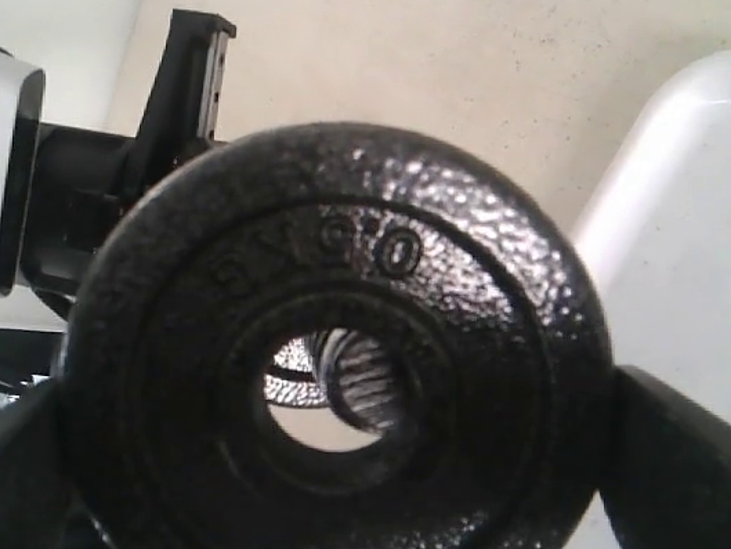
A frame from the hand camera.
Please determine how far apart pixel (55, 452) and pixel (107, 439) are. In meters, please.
0.008
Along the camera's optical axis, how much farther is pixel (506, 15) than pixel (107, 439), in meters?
0.218
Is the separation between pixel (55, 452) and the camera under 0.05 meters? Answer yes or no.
no
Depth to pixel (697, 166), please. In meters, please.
0.242
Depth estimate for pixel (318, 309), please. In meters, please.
0.108
